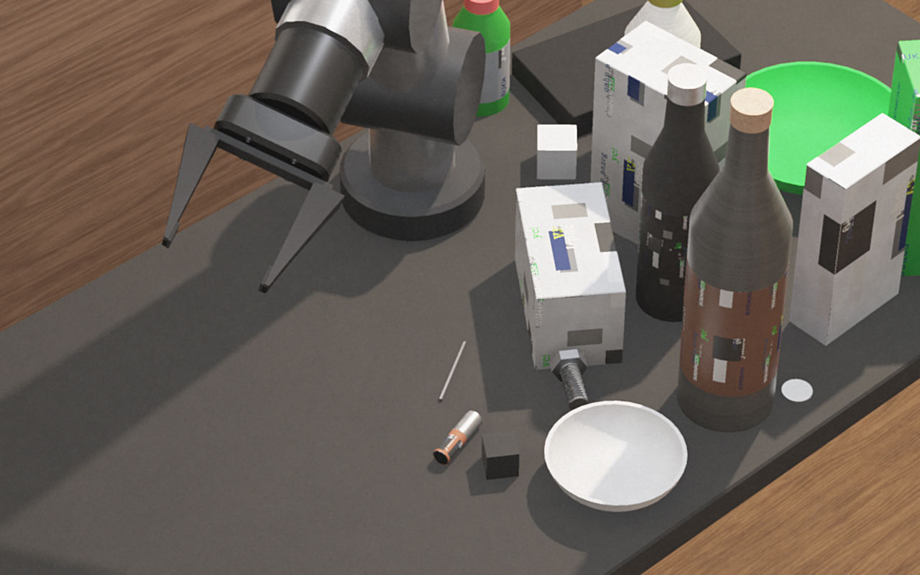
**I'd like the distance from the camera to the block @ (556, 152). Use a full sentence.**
Relative to the camera, the block @ (556, 152) sits at a depth of 7.7ft.

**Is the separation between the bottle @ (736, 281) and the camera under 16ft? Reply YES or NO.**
YES

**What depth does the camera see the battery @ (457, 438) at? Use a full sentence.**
The battery @ (457, 438) is at a depth of 7.0ft.

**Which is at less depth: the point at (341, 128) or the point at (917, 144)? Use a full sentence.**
Of the point at (341, 128) and the point at (917, 144), the one in front from the camera's view is the point at (917, 144).

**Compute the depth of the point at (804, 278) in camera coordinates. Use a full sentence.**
The camera sees the point at (804, 278) at a depth of 7.2ft.

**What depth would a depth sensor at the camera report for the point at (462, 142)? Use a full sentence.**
The distance between the camera and the point at (462, 142) comes out to 7.4ft.

